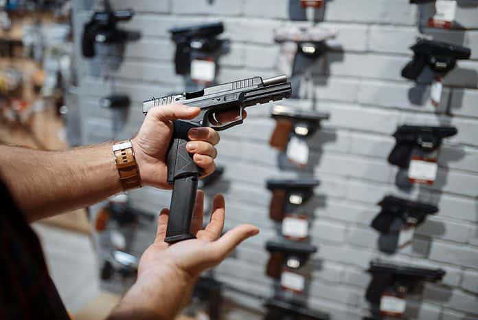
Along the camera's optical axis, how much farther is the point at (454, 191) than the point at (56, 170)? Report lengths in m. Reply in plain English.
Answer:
Along the optical axis, the point at (454, 191) is offset behind the point at (56, 170) by 0.130 m.
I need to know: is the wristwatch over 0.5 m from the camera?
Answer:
Yes.
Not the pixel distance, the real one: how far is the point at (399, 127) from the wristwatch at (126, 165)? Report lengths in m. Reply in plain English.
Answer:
From the point at (399, 127) to the wristwatch at (126, 165) it is 0.419 m.
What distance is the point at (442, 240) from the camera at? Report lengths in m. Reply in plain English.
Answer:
The camera is separated from the point at (442, 240) by 0.776 m.
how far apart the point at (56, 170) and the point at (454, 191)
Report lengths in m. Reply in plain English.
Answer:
The estimated distance from the point at (454, 191) to the point at (56, 170) is 0.602 m.
